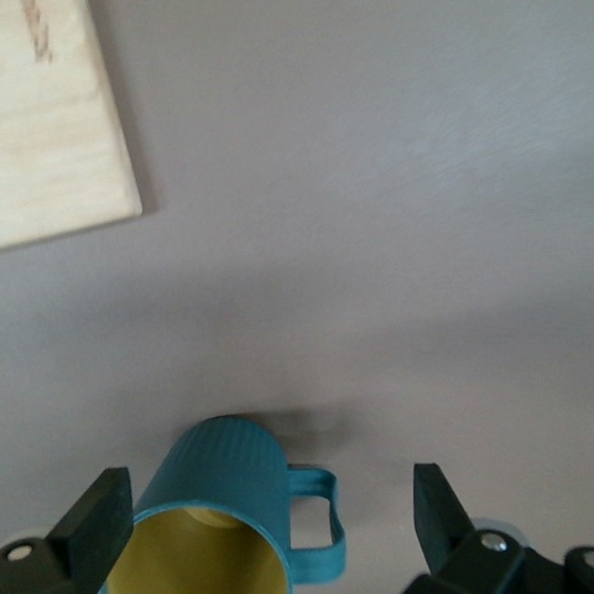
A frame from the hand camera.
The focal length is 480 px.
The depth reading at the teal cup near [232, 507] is 20.4 cm.
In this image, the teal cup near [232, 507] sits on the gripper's left.
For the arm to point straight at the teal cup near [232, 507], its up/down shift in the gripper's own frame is 3.4 cm down.
